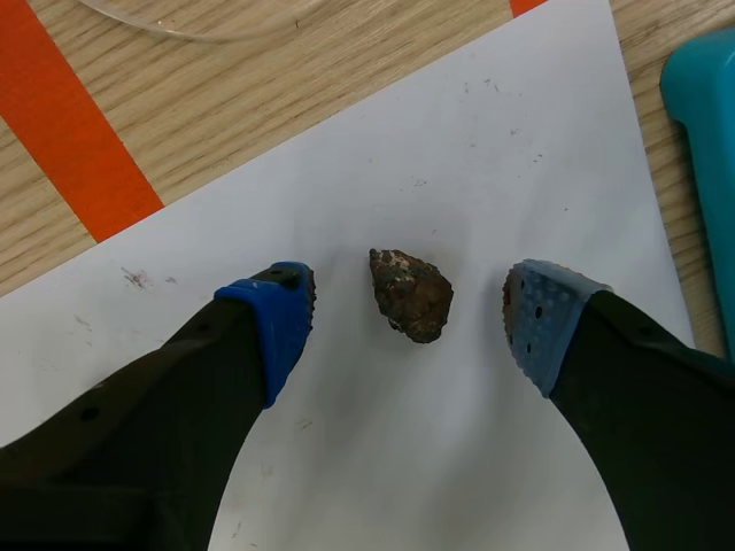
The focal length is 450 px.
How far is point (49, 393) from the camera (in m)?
0.12
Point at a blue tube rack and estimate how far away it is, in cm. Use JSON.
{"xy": [708, 172], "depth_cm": 11.1}
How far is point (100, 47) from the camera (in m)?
0.10
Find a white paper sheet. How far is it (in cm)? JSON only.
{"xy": [517, 148], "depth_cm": 11.6}
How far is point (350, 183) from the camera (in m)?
0.12
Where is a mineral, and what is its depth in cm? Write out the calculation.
Pixel: (409, 294)
Endpoints: (372, 281), (447, 313)
Apparent size = √((447 - 372)² + (313 - 281)²) = 82 px
Real size ≈ 2.0 cm
Distance from the camera = focal length · real size / apparent size = 450 · 2.0 / 82 = 11.0 cm
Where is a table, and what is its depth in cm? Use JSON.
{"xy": [379, 69], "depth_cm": 10.7}
